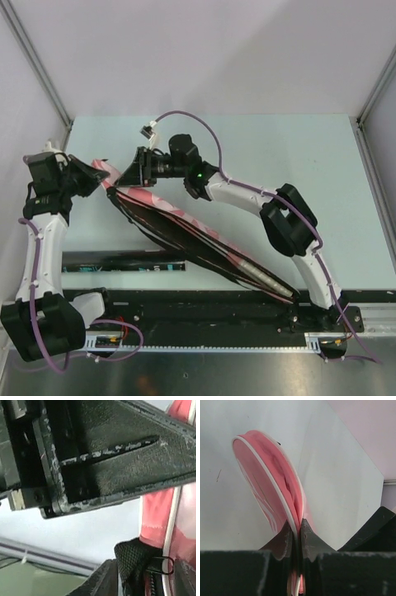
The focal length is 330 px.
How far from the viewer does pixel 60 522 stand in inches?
27.32

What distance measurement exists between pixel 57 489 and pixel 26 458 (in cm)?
2.3

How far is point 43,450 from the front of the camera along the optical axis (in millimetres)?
175

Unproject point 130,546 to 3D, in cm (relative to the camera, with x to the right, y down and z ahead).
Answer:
(1.6, 2.4, 16.4)

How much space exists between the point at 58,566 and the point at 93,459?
623 mm

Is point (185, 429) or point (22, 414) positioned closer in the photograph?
point (185, 429)

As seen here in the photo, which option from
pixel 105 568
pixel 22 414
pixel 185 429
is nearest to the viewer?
pixel 105 568

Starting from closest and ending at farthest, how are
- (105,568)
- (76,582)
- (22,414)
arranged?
(105,568) → (22,414) → (76,582)

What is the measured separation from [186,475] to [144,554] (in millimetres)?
42

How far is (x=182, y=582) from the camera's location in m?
0.11

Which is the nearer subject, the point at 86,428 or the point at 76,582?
the point at 86,428

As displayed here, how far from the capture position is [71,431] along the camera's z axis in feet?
0.59

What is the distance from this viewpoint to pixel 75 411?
7.04 inches

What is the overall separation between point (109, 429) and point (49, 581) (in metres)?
0.69

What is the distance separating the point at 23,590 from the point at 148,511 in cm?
74.0

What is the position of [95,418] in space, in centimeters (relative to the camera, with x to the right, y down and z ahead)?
(-0.1, -4.0, 17.3)

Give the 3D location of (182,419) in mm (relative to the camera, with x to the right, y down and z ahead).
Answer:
(41, -38, 162)

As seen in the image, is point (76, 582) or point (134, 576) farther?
point (76, 582)

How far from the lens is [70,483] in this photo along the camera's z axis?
17.5cm

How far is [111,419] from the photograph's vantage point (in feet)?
0.55

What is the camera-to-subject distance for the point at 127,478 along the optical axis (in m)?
0.17

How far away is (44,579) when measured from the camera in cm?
80.2
